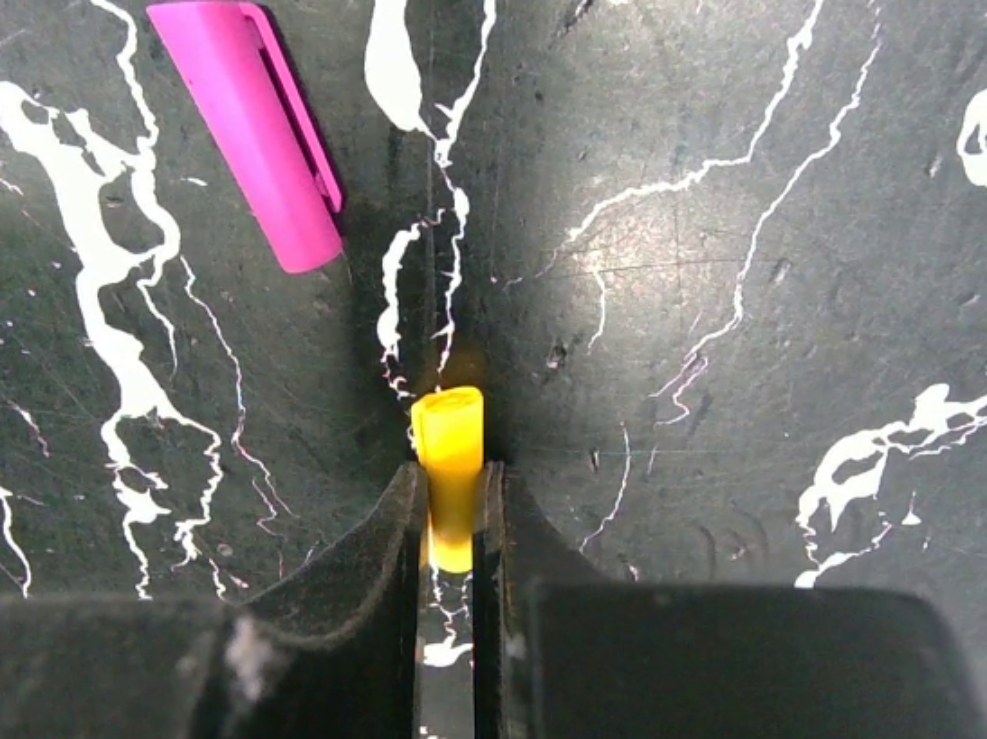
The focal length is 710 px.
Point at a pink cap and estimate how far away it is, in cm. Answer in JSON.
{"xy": [255, 128], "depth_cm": 10.5}
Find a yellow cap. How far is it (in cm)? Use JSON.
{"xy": [448, 471], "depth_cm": 14.0}
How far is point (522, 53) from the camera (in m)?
0.110
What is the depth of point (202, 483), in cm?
15.1
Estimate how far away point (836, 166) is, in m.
0.120
